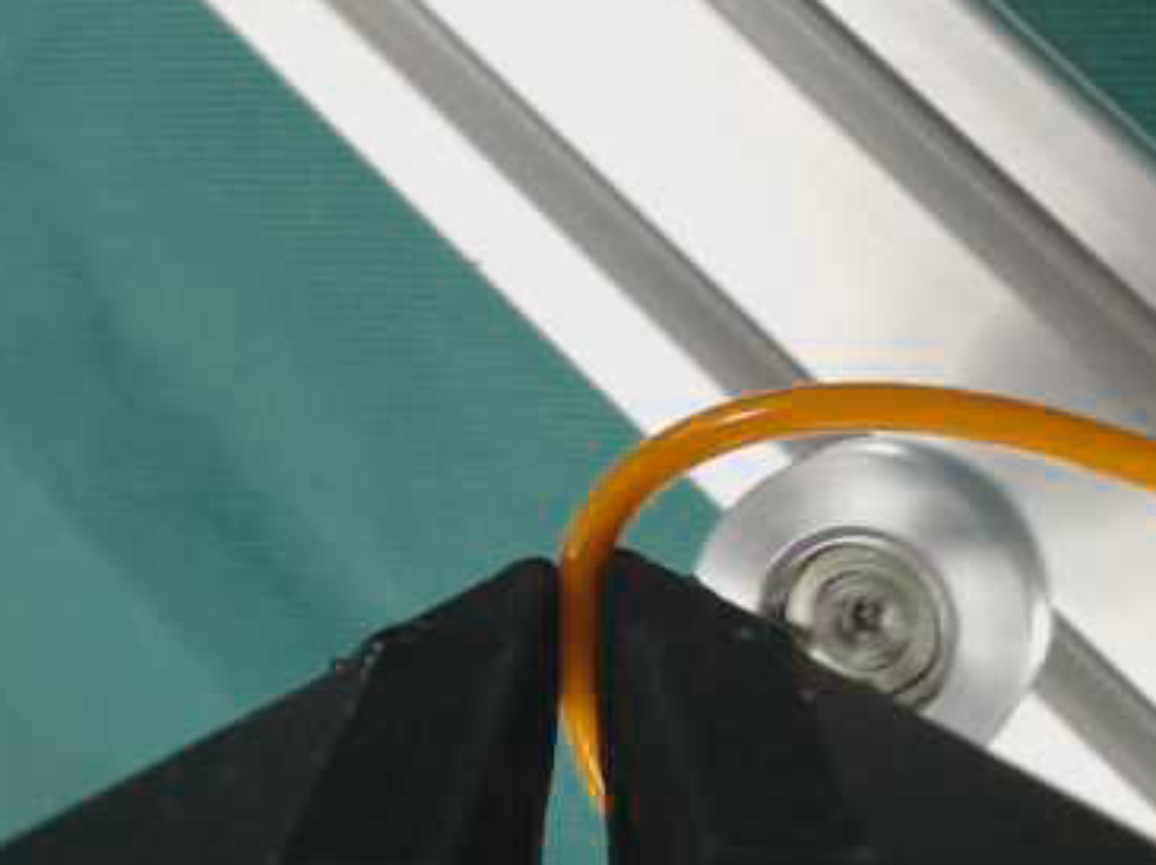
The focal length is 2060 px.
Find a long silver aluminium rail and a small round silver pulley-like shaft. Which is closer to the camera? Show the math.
Long silver aluminium rail: at (698, 102), depth ≈ 22.6 cm
Small round silver pulley-like shaft: at (888, 552), depth ≈ 18.6 cm
Compare the depths: 18.6 < 22.6
Closer: small round silver pulley-like shaft
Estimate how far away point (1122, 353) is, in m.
0.217
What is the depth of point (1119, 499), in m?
0.215
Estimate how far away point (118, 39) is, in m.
0.283
